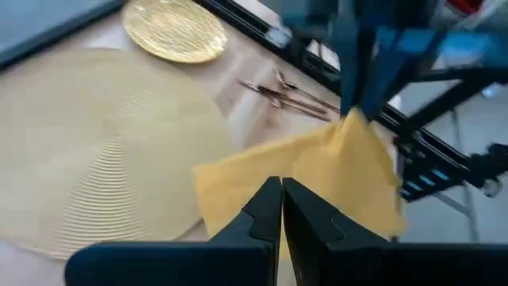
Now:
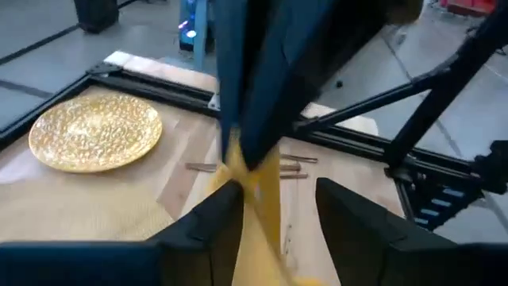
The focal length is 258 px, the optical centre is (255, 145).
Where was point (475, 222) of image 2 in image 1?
[449, 222]
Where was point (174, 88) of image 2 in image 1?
[238, 11]
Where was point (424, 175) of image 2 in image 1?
[423, 155]
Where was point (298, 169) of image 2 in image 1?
[324, 113]
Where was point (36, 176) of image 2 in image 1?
[127, 50]
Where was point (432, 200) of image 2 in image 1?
[420, 176]
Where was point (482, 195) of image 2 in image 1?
[463, 184]
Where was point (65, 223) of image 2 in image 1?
[147, 92]
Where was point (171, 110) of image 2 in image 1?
[233, 31]
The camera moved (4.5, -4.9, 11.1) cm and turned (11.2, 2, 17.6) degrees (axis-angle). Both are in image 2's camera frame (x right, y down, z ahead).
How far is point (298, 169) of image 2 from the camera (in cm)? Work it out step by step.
Match in image 1: (324, 113)
Lens distortion: small
Corrected for the turn = (324, 113) rotated by (-11.2, -2, -17.6) degrees = (309, 145)
Parallax in y = 145 - 169 = -24 px
Pixels from centre = 145 - 145 = 0 px
Depth = (focal length * move down - pixels from centre * move ahead) / parallax = (258 * (-4.9) - 0 * 11.1) / (-24) = (-1264.2 - 0) / (-24) = -1264.2 / (-24) = 52.7 cm
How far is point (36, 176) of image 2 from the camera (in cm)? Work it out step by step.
Match in image 1: (127, 50)
Lens distortion: small
Corrected for the turn = (127, 50) rotated by (-11.2, -2, -17.6) degrees = (106, 145)
Parallax in x = 106 - 36 = 70 px
Pixels from centre = 106 - 255 = -149 px
Depth = (focal length * move right - pixels from centre * move ahead) / parallax = (258 * 4.5 - (-149) * 11.1) / 70 = (1161 - (-1653.9)) / 70 = 2814.9 / 70 = 40.2 cm
